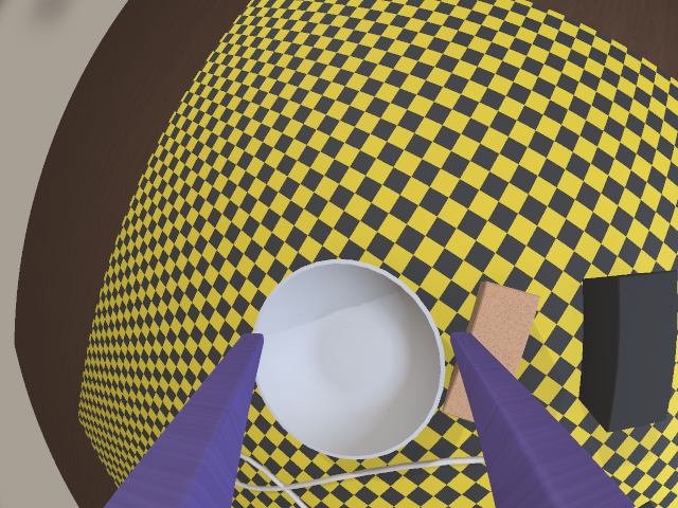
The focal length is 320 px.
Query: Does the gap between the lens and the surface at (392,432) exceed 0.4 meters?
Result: No.
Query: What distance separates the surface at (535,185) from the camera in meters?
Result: 0.201
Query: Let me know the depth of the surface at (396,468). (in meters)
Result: 0.216
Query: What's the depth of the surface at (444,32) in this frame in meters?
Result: 0.237
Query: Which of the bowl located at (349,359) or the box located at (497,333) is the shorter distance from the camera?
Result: box
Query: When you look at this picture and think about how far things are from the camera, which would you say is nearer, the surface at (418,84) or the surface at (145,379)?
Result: surface at (418,84)
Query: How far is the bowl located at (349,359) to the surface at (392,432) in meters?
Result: 0.068
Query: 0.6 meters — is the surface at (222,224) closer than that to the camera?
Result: Yes.
